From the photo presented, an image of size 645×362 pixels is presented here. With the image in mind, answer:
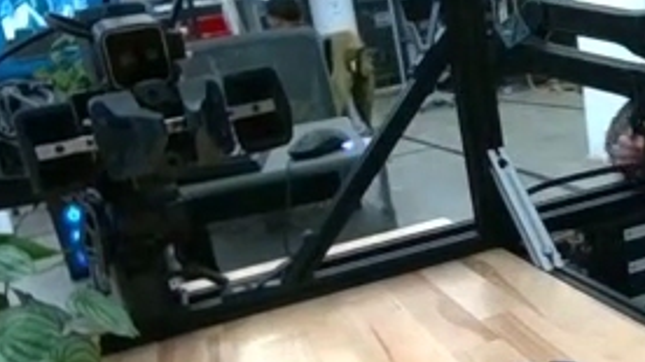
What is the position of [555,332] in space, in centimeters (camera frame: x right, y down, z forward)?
(18.0, 11.8, 56.1)

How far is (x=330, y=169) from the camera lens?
1.243 m

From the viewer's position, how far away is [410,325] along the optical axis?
647mm

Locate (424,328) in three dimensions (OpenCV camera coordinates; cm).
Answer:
(8.7, 12.5, 63.4)

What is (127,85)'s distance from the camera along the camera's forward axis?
1.999 ft

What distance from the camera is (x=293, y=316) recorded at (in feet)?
2.407

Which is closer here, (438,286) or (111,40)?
(111,40)

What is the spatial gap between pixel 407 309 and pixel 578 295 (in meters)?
0.156

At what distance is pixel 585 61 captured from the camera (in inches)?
34.44

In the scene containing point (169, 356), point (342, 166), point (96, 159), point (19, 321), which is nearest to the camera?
point (96, 159)

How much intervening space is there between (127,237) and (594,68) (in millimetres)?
545

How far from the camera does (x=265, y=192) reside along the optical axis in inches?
48.74

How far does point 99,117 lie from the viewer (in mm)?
562

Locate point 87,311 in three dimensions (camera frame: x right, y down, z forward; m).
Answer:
(-0.188, 0.109, 0.657)

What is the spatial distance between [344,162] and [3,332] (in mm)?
687

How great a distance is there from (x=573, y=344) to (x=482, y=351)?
0.070 m

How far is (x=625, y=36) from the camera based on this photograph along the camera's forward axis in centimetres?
85.0

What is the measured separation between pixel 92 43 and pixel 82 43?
0.057 feet

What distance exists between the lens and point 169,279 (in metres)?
0.764

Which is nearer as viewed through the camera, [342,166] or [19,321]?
[19,321]

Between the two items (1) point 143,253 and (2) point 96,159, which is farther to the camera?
(1) point 143,253

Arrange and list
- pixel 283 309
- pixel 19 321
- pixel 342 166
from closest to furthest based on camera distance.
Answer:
pixel 19 321 → pixel 283 309 → pixel 342 166

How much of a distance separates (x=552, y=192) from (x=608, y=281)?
0.440 feet
